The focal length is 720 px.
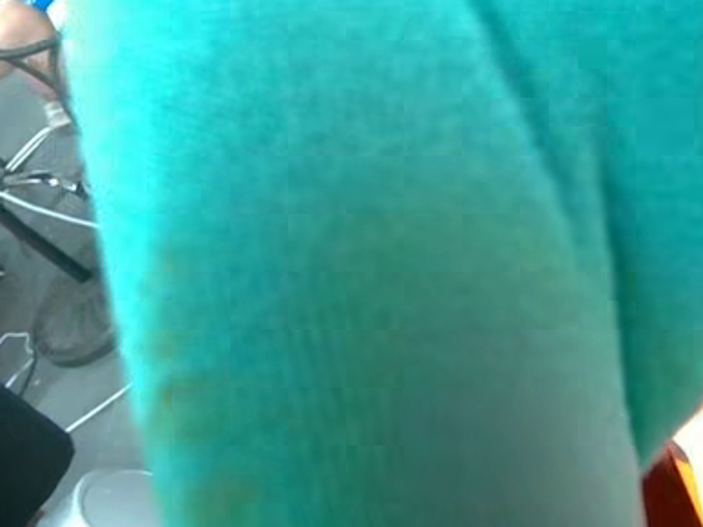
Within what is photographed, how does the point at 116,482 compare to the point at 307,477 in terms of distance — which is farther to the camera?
the point at 116,482

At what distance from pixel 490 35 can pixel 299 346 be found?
0.028m

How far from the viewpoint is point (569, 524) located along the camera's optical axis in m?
0.061

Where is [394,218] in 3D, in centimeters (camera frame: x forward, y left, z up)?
(5.4, -0.3, 0.3)

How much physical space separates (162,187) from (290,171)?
0.010 m

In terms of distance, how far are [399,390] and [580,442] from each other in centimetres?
1.9

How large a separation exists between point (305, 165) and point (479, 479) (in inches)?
1.12

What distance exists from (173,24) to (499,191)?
1.16 inches

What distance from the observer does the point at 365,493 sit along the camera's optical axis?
0.055 metres

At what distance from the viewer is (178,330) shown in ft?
0.187

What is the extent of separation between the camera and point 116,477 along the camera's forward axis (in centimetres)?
44.6

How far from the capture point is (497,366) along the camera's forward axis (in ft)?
0.185

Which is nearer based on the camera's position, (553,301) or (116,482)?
(553,301)

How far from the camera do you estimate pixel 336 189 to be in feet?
0.180

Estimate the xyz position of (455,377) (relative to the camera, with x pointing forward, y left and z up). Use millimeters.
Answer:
(55, -8, -9)

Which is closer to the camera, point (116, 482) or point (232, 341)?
point (232, 341)

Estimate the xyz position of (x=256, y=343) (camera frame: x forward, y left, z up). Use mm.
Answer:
(55, 7, -6)

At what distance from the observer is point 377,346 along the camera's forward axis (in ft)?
0.177

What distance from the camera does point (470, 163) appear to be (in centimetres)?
5.5

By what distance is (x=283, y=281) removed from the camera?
0.179 feet
